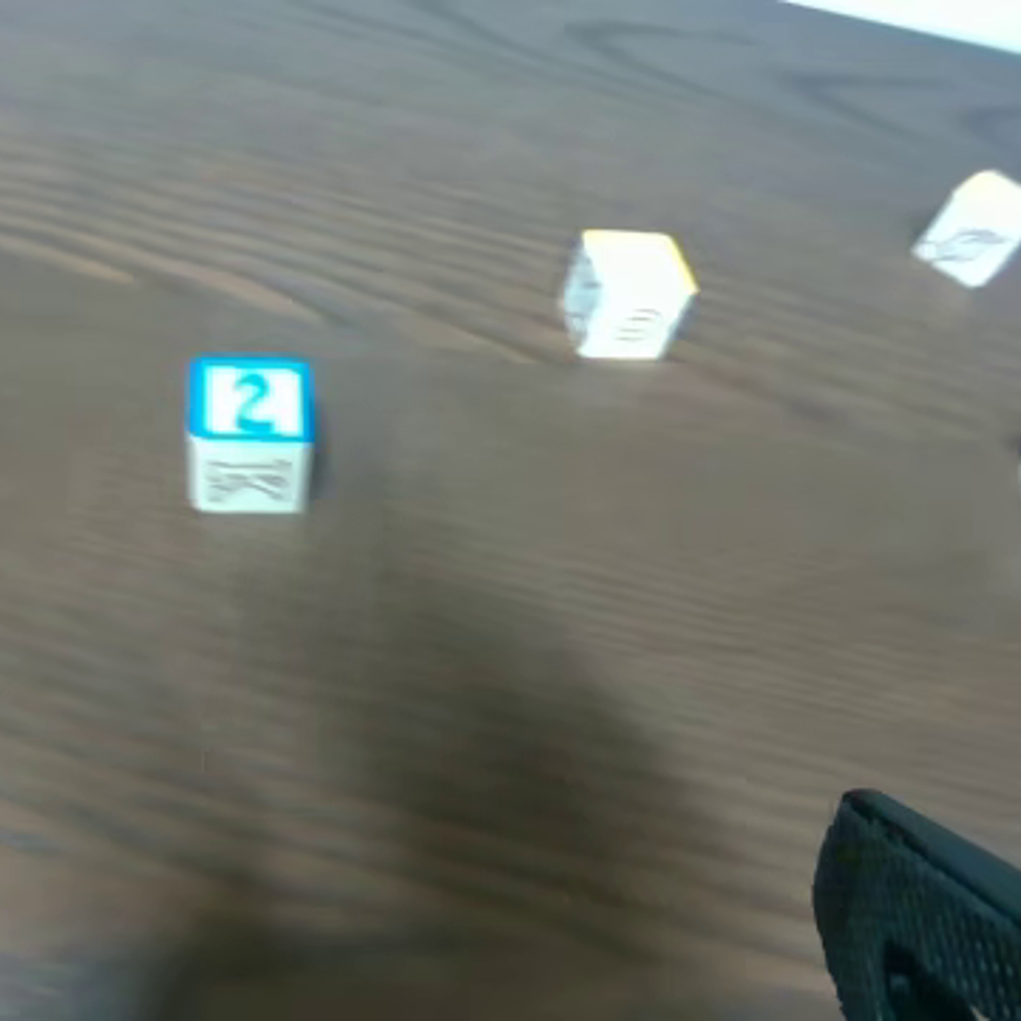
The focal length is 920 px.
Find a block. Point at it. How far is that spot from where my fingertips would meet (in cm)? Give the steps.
Where the fingertips would meet: at (381, 838), depth ≈ 9.5 cm
Block: at (253, 387), depth ≈ 24.0 cm
Ahead = object depth - fingertip depth = 24.0 - 9.5 = 14.5 cm
Right of the fingertips ≈ -3.5 cm
Down from the fingertips ≈ -6.6 cm
Total distance = sqrt(ahead^2 + right^2 + down^2) = sqrt(14.5^2 + (-3.5)^2 + (-6.6)^2) = 16.3 cm
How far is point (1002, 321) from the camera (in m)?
0.363
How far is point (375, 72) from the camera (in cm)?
40.8
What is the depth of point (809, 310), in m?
0.348
